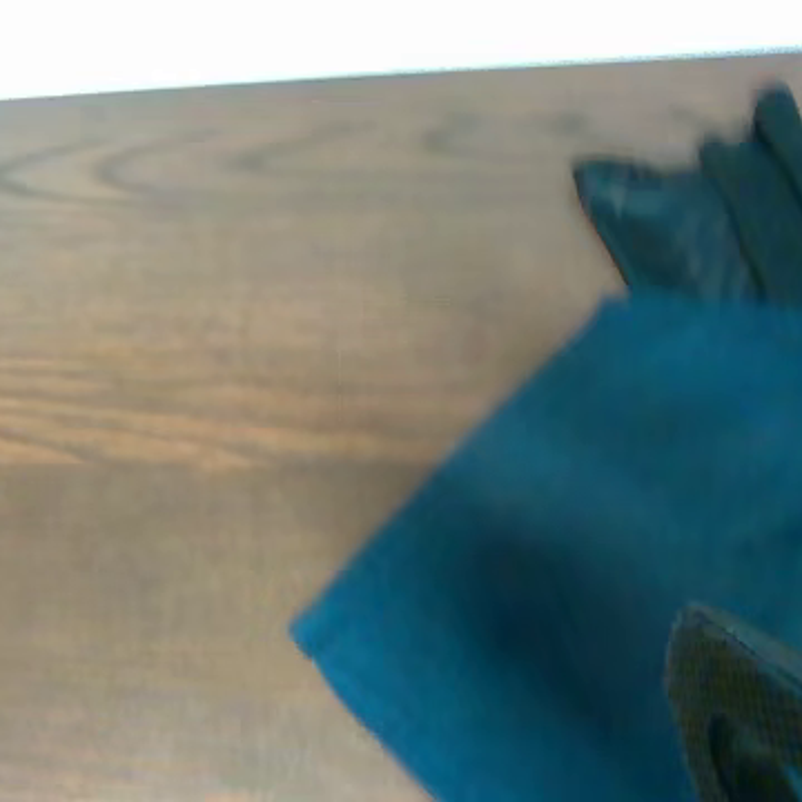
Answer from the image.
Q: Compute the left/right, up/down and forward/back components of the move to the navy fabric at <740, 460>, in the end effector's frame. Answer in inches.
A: 7.7 inches right, 3.5 inches down, 8.4 inches forward
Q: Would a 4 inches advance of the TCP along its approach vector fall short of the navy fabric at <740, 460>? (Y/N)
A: Y
